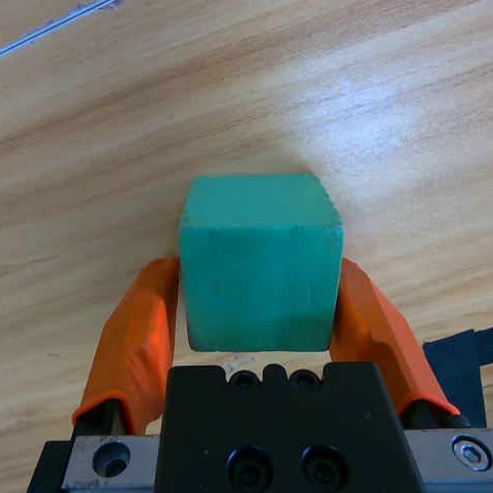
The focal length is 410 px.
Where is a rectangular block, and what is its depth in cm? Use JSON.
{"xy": [261, 235], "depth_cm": 9.6}
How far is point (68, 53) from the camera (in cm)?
11.7
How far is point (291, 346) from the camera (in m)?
0.113
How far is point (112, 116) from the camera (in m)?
0.126
